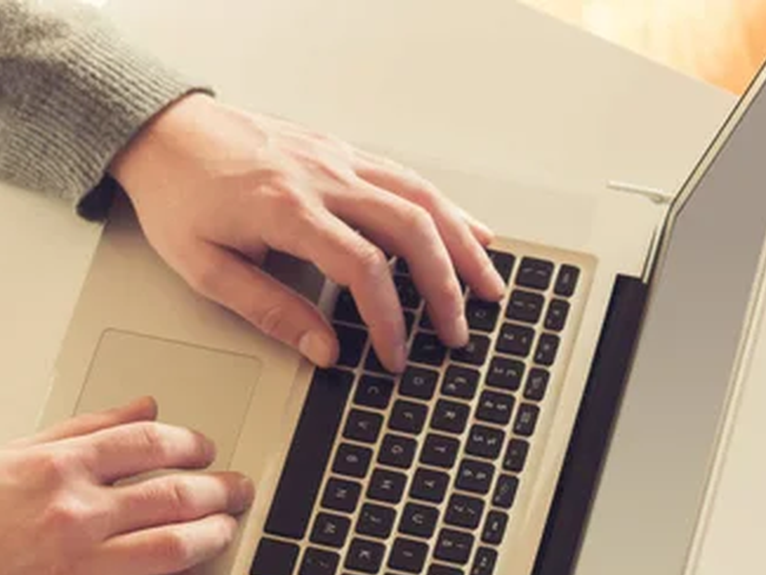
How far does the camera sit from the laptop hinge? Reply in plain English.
The estimated depth of the laptop hinge from the camera is 98.8 cm.
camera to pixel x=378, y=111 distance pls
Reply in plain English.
In camera coordinates, pixel x=378, y=111 has a depth of 114.7 cm.
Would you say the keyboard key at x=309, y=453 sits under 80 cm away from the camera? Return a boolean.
False
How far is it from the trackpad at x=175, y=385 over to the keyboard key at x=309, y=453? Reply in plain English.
Straight-line distance, the trackpad at x=175, y=385 to the keyboard key at x=309, y=453: 8.2 cm.
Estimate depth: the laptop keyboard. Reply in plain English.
The camera sees the laptop keyboard at a depth of 99.8 cm.
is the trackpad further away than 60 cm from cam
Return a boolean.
True
